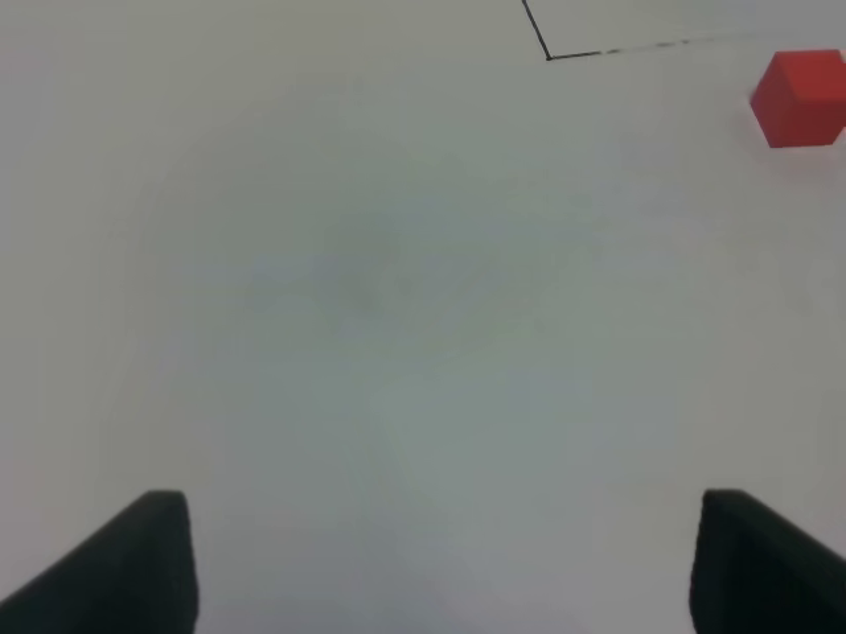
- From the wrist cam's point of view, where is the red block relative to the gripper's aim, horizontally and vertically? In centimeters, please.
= right: 19.9; up: 1.7
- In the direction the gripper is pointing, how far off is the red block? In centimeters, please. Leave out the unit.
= 34.9
